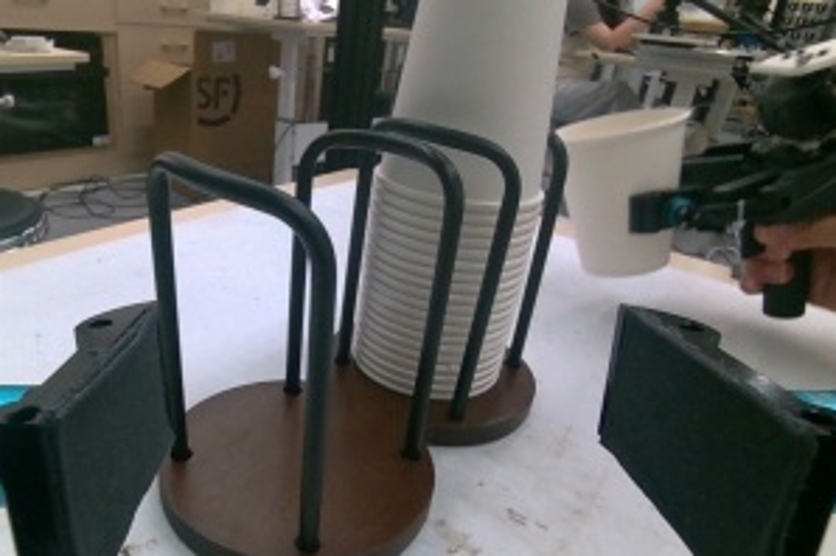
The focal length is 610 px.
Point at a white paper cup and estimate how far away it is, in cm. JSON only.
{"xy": [621, 144], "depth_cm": 34.8}
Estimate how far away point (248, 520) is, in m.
0.209
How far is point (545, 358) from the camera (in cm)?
35.5
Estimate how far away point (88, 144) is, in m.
2.700
